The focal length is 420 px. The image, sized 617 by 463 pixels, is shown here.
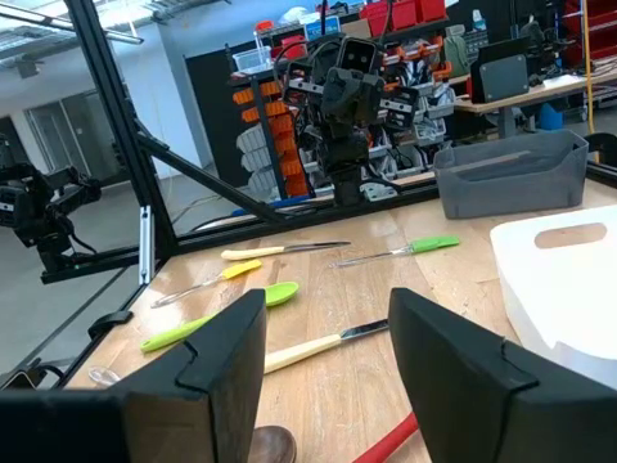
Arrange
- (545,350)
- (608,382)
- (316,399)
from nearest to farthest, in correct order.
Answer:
(608,382) < (545,350) < (316,399)

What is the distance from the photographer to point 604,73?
82.30 inches

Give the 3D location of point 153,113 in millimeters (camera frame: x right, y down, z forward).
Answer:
(-1914, -1448, 5042)

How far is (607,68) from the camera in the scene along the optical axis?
216.8 cm

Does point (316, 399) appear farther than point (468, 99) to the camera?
No

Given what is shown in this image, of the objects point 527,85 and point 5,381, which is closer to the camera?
point 5,381

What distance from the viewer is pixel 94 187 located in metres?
0.814

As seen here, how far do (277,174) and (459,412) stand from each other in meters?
2.841

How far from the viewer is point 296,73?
0.578 m

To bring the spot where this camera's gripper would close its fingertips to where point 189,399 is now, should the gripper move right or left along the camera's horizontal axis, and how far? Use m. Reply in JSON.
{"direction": "left", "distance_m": 0.020}

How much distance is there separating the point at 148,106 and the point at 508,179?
519.3 centimetres

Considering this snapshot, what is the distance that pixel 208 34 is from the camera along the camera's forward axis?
15.329ft

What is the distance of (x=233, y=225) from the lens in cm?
81.6

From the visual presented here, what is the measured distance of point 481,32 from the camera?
145.90 inches

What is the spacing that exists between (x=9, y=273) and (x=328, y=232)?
171.11 inches

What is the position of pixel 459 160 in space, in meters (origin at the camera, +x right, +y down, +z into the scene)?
(0.259, -0.123, 0.733)

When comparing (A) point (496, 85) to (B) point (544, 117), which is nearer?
(A) point (496, 85)

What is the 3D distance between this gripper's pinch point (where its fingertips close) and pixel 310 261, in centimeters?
50.4

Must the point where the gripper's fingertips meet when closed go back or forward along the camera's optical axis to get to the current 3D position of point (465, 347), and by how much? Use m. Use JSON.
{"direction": "back", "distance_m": 0.036}

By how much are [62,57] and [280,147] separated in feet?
11.198

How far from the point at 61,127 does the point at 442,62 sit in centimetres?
440.9

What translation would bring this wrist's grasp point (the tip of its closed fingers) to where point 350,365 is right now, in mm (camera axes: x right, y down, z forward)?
(32, 101, 267)

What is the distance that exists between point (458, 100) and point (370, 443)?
2.330 meters

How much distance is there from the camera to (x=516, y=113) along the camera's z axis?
2.630 meters

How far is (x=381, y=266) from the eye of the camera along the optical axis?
54.6 cm

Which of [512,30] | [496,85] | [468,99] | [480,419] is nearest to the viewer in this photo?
[480,419]

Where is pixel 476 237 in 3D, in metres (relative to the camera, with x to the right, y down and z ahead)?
(0.221, 0.008, 0.564)
